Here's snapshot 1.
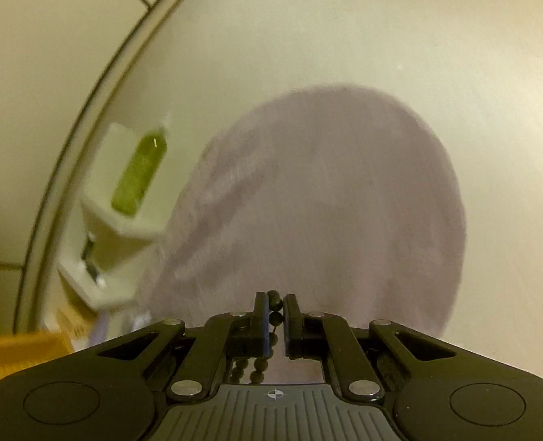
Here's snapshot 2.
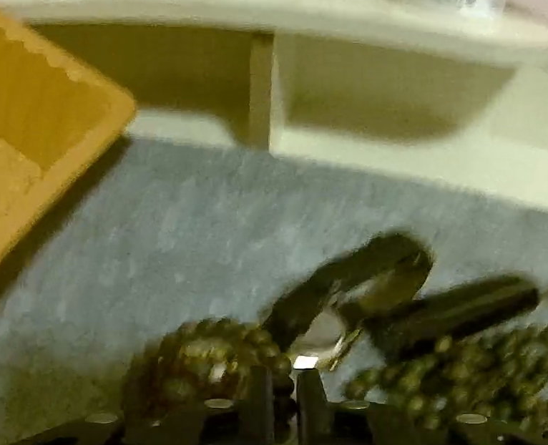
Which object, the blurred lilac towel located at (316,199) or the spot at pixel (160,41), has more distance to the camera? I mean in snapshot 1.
the spot at pixel (160,41)
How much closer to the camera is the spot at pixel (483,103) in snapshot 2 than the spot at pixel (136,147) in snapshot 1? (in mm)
92mm
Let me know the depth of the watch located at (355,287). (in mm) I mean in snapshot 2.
~197mm
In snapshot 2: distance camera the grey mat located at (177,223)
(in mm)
~265mm
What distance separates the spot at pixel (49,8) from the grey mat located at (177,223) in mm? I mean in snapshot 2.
~156mm
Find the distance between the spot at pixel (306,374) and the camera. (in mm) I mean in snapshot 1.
~353mm
